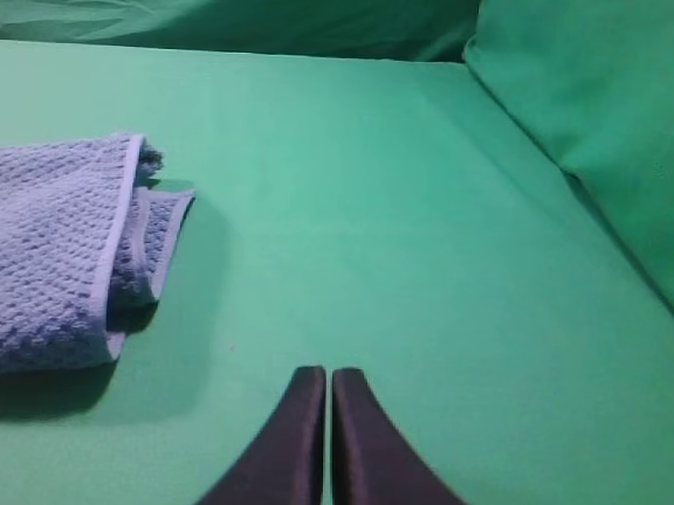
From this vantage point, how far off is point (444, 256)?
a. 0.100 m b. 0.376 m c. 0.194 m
b. 0.376 m
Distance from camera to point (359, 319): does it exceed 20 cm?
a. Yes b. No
a. Yes
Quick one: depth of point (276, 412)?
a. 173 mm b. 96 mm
b. 96 mm
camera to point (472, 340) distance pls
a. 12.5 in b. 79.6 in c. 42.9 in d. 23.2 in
a. 12.5 in
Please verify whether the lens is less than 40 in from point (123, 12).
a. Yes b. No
a. Yes
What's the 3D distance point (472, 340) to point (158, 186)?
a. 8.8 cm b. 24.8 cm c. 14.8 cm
b. 24.8 cm
